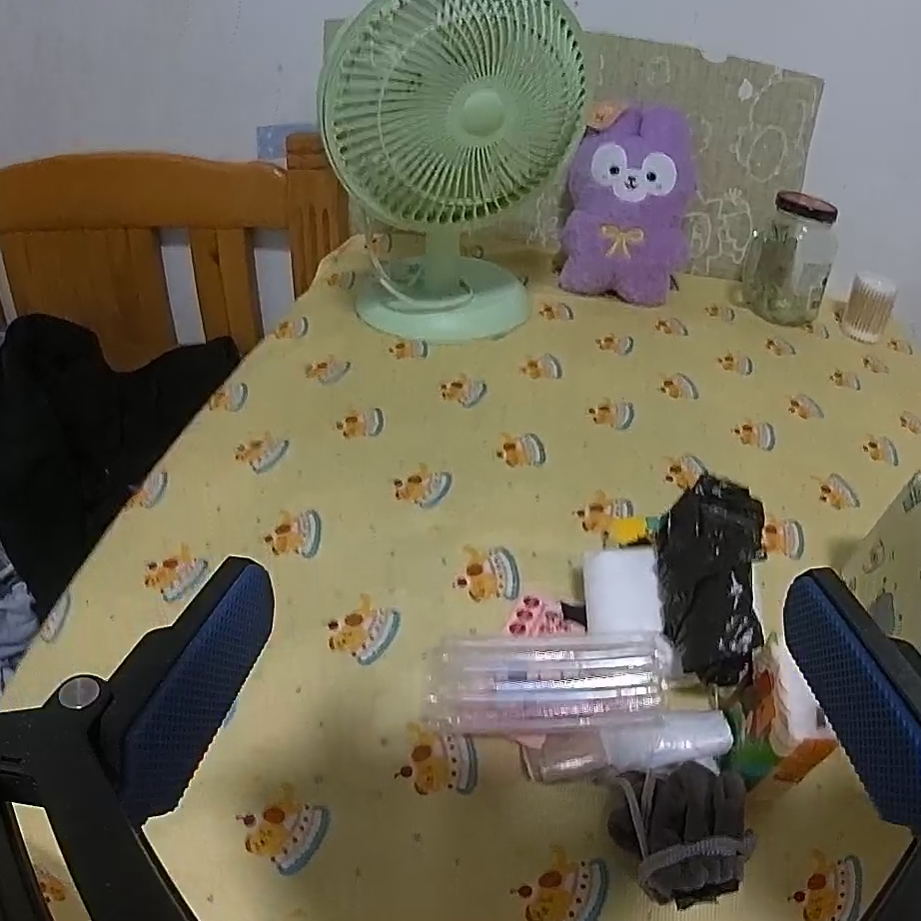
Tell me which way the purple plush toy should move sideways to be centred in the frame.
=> Left.
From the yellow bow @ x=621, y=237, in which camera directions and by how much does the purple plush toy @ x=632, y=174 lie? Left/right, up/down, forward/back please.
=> Right by 1.3 centimeters, then up by 6.8 centimeters, then back by 0.8 centimeters.
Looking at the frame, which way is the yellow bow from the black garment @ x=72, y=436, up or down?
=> Up.
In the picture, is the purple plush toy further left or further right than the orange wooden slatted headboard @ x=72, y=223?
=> Right.
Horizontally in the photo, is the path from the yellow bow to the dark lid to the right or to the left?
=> Right.
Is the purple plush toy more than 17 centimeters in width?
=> No.
